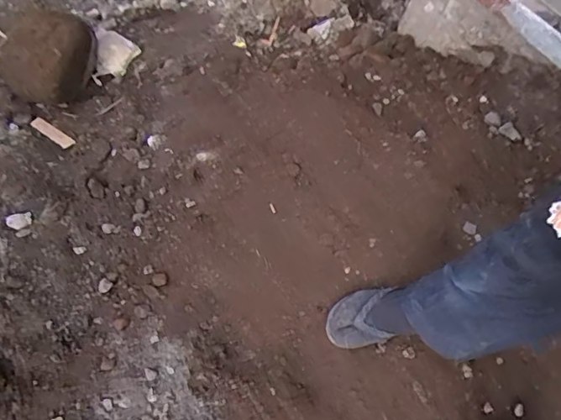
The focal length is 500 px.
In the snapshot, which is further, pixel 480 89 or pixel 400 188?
pixel 480 89

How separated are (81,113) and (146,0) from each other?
437mm

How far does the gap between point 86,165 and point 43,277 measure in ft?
0.971

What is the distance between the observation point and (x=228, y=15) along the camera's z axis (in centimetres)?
141.7

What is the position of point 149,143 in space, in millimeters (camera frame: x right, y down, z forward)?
(-308, -157, 1173)

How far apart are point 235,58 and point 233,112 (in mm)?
191

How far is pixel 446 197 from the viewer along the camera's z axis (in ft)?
3.627

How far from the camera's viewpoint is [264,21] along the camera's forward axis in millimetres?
1423

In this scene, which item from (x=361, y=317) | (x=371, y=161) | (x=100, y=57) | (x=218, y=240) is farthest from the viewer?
(x=100, y=57)

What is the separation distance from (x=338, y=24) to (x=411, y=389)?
102.4 centimetres

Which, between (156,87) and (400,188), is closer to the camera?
(400,188)

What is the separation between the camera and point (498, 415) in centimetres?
89.8

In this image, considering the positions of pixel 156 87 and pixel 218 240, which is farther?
pixel 156 87

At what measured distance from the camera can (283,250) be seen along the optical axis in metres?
1.005

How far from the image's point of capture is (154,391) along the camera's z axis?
2.838ft

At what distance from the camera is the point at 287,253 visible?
1002 millimetres

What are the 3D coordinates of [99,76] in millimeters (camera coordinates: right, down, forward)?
(-460, -338, 1266)

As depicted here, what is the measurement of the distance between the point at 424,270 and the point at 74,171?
78.7cm

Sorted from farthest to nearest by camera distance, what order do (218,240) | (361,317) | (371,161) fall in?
(371,161) > (218,240) > (361,317)

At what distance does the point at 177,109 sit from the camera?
1.224m

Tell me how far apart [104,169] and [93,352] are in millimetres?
433

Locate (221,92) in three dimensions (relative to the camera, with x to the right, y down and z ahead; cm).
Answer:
(-15.1, -29.8, 126.6)

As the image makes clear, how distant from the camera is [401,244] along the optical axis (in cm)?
102.0
